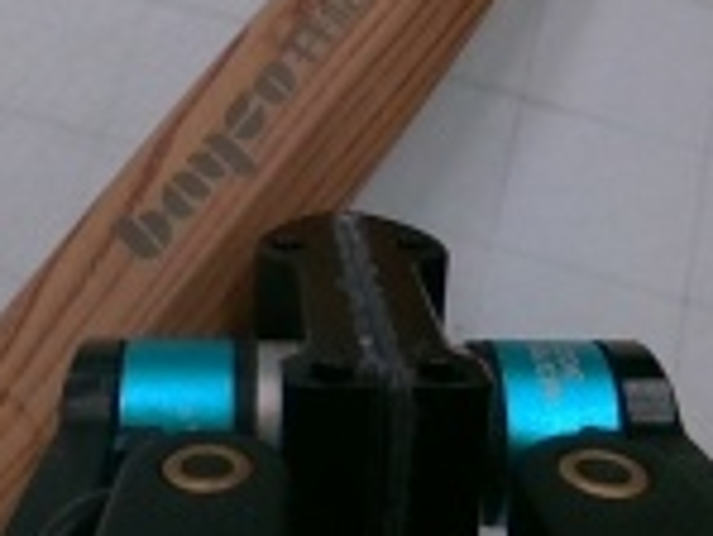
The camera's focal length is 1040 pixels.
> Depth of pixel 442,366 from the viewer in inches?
3.0
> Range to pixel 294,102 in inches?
4.0
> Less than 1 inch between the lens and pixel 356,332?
No.
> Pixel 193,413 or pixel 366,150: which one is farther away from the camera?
pixel 366,150
